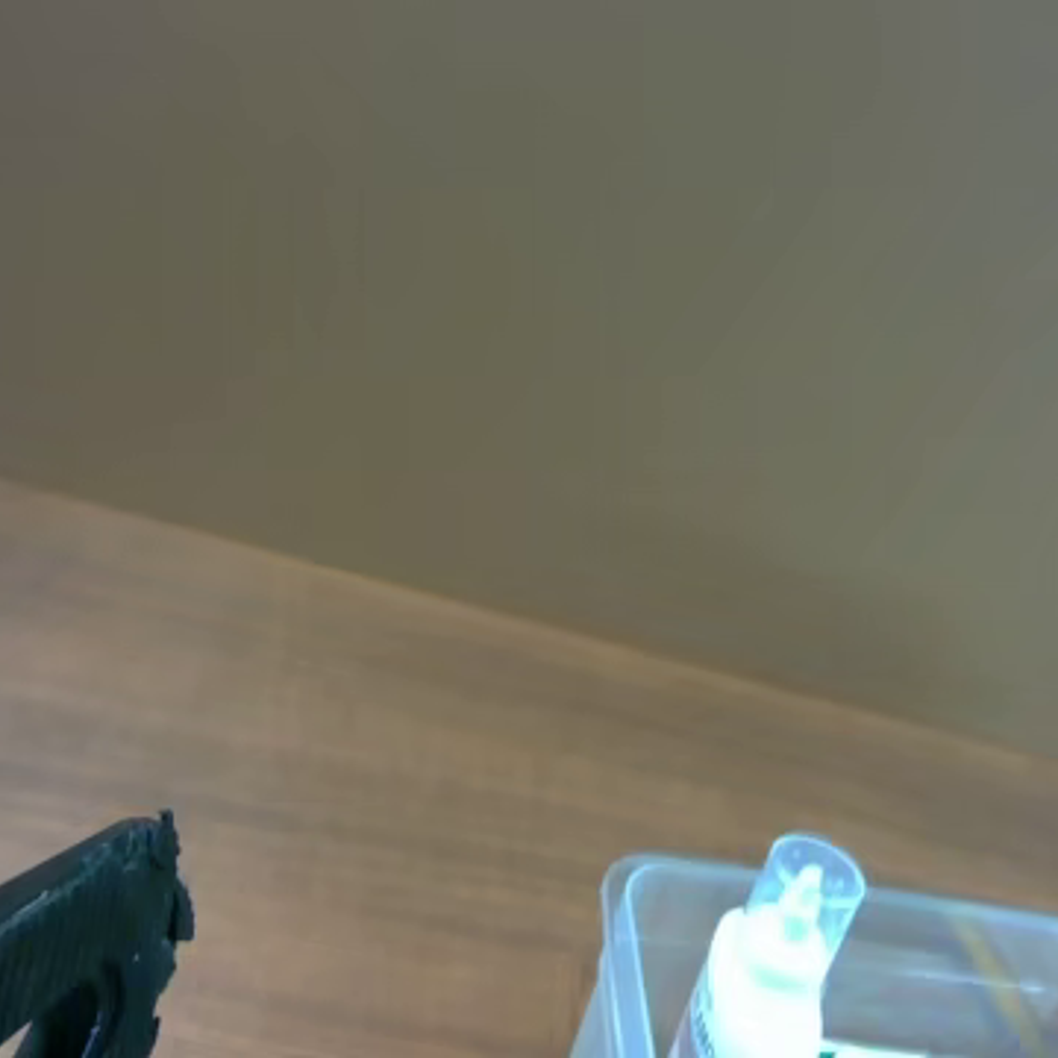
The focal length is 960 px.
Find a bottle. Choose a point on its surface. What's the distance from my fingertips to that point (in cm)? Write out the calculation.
Where the fingertips would meet: at (636, 869), depth ~ 9.5 cm
Bottle: at (750, 1009), depth ~ 27.3 cm
Forward = object depth - fingertip depth = 27.3 - 9.5 = 17.8 cm
Right of the fingertips ~ 3.1 cm
Down from the fingertips ~ 10.3 cm
Distance = sqrt(forward**2 + right**2 + down**2) = sqrt(17.8**2 + 3.1**2 + 10.3**2) = 20.8 cm
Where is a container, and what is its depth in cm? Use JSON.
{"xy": [968, 980], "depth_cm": 37.8}
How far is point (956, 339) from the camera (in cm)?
59.6
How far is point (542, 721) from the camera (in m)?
0.56
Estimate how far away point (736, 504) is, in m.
0.63
